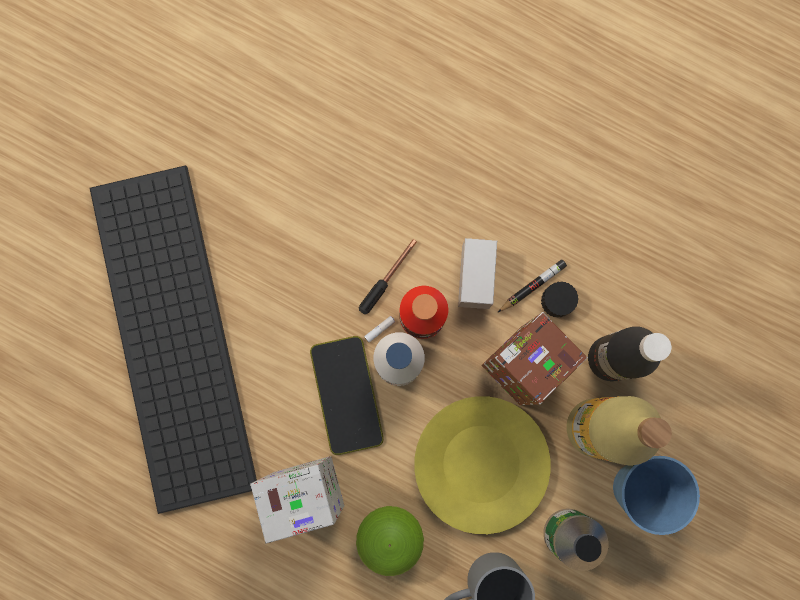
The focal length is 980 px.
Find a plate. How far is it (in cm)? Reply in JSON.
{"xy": [482, 465], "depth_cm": 126.1}
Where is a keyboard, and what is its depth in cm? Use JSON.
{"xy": [173, 339], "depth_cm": 126.5}
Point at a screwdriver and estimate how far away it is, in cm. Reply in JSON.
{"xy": [382, 283], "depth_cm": 127.6}
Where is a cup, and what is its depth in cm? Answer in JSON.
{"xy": [658, 494], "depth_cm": 125.7}
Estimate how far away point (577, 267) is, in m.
1.29
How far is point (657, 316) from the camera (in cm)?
128.7
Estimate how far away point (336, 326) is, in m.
1.28
